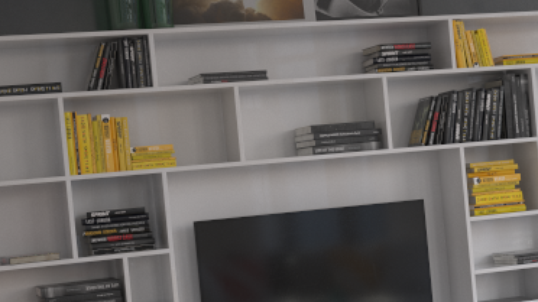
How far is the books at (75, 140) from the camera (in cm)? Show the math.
Edges: (71, 112), (77, 174)
True span ≈ 27.0 cm
Span in the image = sqrt((77 - 71)^2 + (174 - 112)^2) = 62 px
Focal length ≈ 1280 px
Depth = focal length * true span / span in the image = 1280 * 27.0 / 62 = 557.4 cm
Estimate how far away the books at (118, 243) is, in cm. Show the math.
Edges: (88, 246), (155, 242)
True span ≈ 29.3 cm
Span in the image = sqrt((155 - 88)^2 + (246 - 242)^2) = 67 px
Depth = focal length * true span / span in the image = 1280 * 29.3 / 67 = 559.8 cm
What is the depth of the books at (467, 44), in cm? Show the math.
Edges: (462, 20), (471, 67)
True span ≈ 22.7 cm
Span in the image = sqrt((471 - 462)^2 + (67 - 20)^2) = 48 px
Depth = focal length * true span / span in the image = 1280 * 22.7 / 48 = 605.3 cm
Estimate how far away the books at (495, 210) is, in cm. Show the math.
Edges: (471, 212), (525, 207)
True span ≈ 26.6 cm
Span in the image = sqrt((525 - 471)^2 + (212 - 207)^2) = 54 px
Depth = focal length * true span / span in the image = 1280 * 26.6 / 54 = 630.5 cm
